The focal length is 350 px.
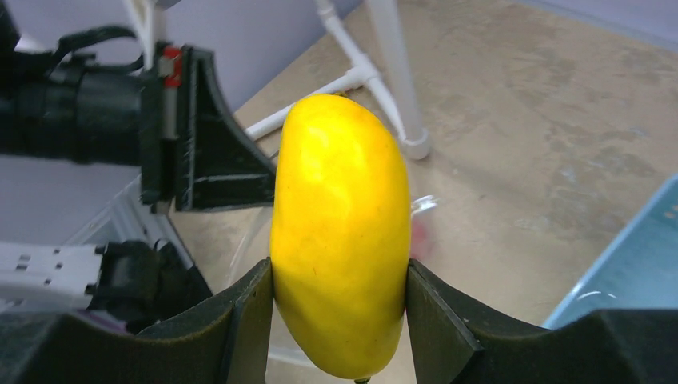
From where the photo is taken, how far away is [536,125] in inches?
19.07

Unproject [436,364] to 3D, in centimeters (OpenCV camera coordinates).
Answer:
(2.0, 3.7, 7.6)

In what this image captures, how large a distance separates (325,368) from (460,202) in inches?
15.11

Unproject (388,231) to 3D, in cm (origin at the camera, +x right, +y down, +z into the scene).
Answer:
(1.4, 1.1, 11.4)

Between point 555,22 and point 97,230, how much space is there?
897 millimetres

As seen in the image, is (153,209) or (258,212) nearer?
(153,209)

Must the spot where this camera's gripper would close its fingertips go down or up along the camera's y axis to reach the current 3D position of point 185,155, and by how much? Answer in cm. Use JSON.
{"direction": "up", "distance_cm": 5.1}

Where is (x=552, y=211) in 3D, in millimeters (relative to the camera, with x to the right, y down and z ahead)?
(257, 18, 427)

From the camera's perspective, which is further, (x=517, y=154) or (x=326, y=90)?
(x=326, y=90)

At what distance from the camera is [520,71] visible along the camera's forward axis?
53.3 centimetres

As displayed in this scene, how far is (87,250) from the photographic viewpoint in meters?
0.399

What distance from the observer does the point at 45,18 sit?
1.536 ft

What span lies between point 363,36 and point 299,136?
634 mm

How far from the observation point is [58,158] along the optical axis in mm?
197

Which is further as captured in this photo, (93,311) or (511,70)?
(511,70)

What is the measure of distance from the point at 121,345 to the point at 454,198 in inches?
18.48

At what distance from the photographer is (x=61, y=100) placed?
18.6 cm

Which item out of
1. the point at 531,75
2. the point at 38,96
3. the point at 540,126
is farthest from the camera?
the point at 531,75

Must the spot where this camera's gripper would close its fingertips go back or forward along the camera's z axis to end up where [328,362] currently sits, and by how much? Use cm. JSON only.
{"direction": "back", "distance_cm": 2.5}

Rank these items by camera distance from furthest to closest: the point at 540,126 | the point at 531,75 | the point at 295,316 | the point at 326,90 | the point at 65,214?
the point at 65,214 → the point at 326,90 → the point at 531,75 → the point at 540,126 → the point at 295,316

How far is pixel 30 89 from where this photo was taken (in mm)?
182

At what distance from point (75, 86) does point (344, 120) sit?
0.167 metres

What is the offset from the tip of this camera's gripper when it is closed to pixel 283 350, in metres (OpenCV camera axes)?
(-0.079, 0.174, 0.304)

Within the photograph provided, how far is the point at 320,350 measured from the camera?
0.400 feet

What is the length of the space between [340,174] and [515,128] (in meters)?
0.461

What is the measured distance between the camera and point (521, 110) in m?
0.502

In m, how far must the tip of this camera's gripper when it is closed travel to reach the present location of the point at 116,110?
0.154
